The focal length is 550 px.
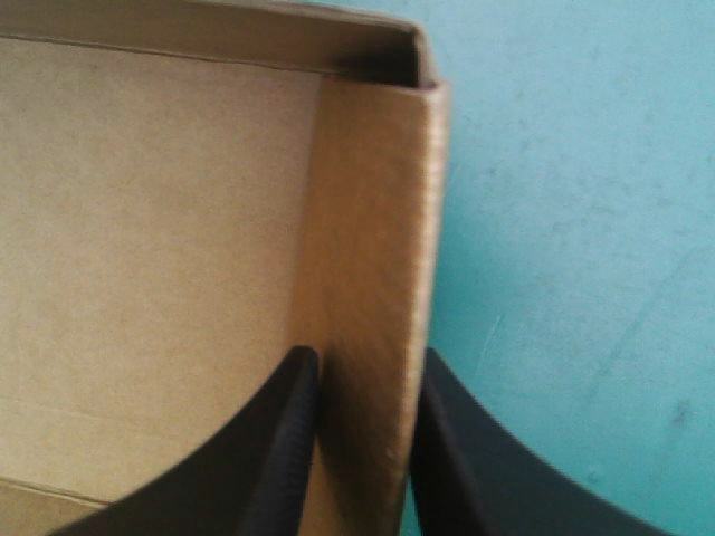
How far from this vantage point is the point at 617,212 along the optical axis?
19.2cm

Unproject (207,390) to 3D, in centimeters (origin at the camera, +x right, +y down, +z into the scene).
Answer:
(-5.8, 5.8, 21.7)

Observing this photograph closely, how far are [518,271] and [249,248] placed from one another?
0.10 m

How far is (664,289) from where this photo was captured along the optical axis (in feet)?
0.63

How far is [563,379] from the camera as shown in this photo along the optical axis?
0.658 ft

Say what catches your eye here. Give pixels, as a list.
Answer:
- wall (374,223)

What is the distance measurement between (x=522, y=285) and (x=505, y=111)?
0.203ft

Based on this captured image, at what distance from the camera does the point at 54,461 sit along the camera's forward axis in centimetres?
22.8

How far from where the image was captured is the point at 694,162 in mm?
187

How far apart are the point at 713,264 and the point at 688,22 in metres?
0.08

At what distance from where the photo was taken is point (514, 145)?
0.633ft

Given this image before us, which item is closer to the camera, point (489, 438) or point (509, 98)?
point (489, 438)

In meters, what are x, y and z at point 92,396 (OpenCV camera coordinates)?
(-0.105, 0.062, 0.223)

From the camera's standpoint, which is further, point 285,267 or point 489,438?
point 285,267

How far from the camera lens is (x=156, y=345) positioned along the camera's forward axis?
0.702 feet

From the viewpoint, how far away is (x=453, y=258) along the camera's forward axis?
0.20 meters

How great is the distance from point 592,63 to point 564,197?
0.149 feet

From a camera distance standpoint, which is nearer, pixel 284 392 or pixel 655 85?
pixel 284 392
